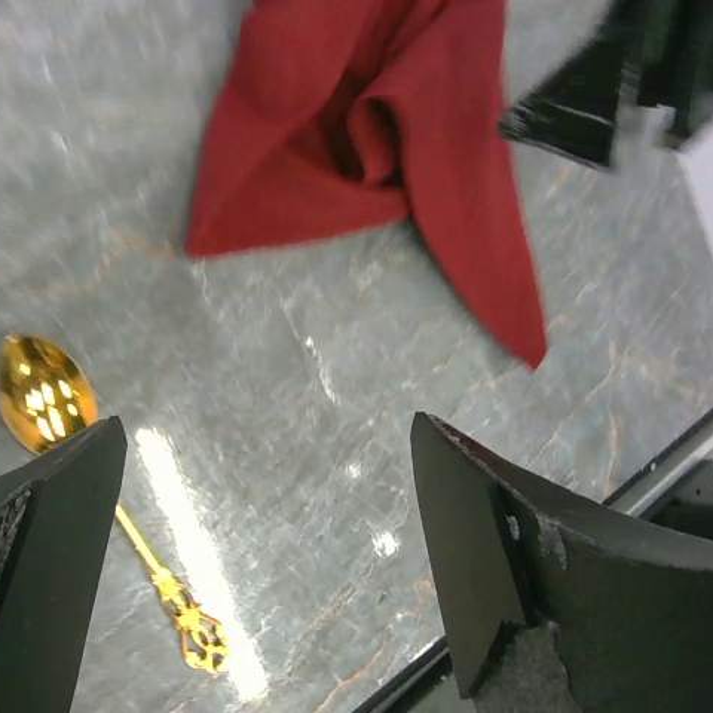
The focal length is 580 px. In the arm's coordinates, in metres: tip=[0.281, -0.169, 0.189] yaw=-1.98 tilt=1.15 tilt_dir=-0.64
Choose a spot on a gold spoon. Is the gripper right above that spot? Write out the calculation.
Gold spoon: at (45, 397)
Going straight down, the gripper lands at: (114, 458)
Error right in the picture ≈ -0.041 m
Error up in the picture ≈ 0.026 m
Picture right, in the arm's axes = (cos(yaw), sin(yaw)) = (cos(-1.98), sin(-1.98)) = (-0.398, -0.917)
Picture up, in the arm's axes = (-sin(yaw), cos(yaw)) = (0.917, -0.398)
Move = error right * picture right + error up * picture up = -0.041 * (-0.398, -0.917) + 0.026 * (0.917, -0.398) = (0.040, 0.027) m
Target = tip + move = (0.281, -0.169) + (0.040, 0.027) = (0.321, -0.142) m
Length of the move = sqrt(0.040^2 + 0.027^2) = 0.048 m
Lined up (within 0.02 m)? 0.048 >= 0.02, so no
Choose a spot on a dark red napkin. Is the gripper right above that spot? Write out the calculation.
Dark red napkin: at (355, 115)
Going straight down, the gripper lands at: (114, 458)
Error right in the picture ≈ 0.122 m
Error up in the picture ≈ 0.208 m
Picture right, in the arm's axes = (cos(yaw), sin(yaw)) = (cos(-1.98), sin(-1.98)) = (-0.398, -0.917)
Picture up, in the arm's axes = (-sin(yaw), cos(yaw)) = (0.917, -0.398)
Move = error right * picture right + error up * picture up = 0.122 * (-0.398, -0.917) + 0.208 * (0.917, -0.398) = (0.142, -0.195) m
Target = tip + move = (0.281, -0.169) + (0.142, -0.195) = (0.423, -0.364) m
Length of the move = sqrt(0.142^2 + (-0.195)^2) = 0.241 m
Lined up (within 0.02 m)? 0.241 >= 0.02, so no
